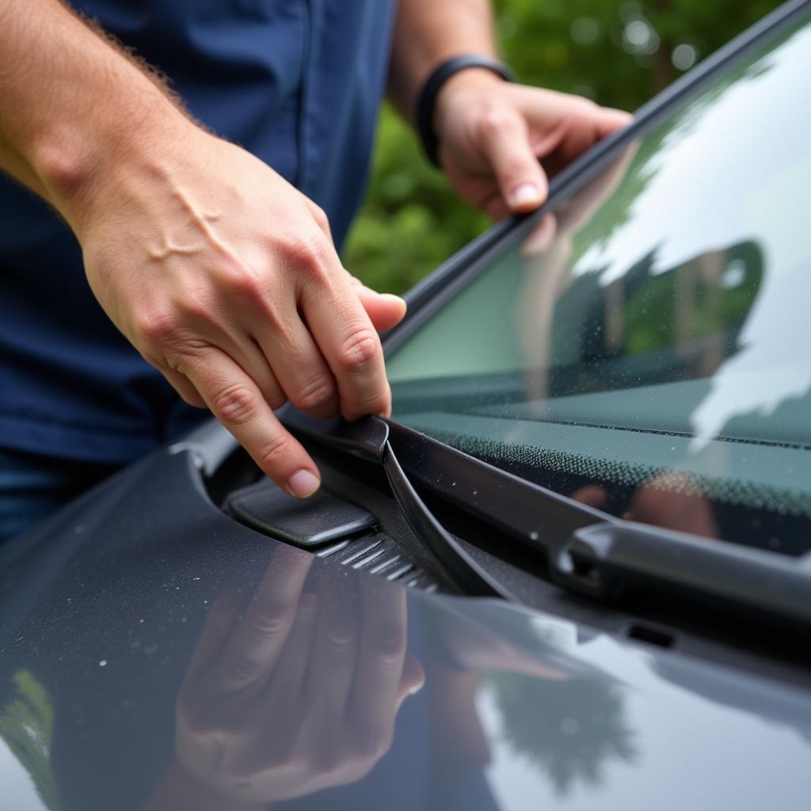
Prompt: How far into the scene is the black wristband, counting from the camera? Round it. Tell me briefly.
Response: About 33 inches.

Prompt: How far into the scene is the surface at (536, 273), counting from the camera? Round it. Tell me briefly.
Response: About 23 inches.

Prompt: How far into the scene is the surface at (711, 478), counting from the camera? Round it. Tell me briefly.
Response: About 16 inches.

Prompt: How far into the scene is the surface at (105, 210), counting from the camera? Round it. Tell me briefly.
Response: About 19 inches.

Prompt: How far into the scene is the surface at (128, 85), counting from the camera? Round it. Tell me briefly.
Response: About 20 inches.

Prompt: distance from the surface at (536, 273) to the black wristband @ (435, 92)? Round it. Tell me briefly.
Response: Approximately 12 inches.

Prompt: Calculate the distance from the surface at (711, 478) to the surface at (128, 85). Round it. Tell me briefly.
Response: 10 inches or so.

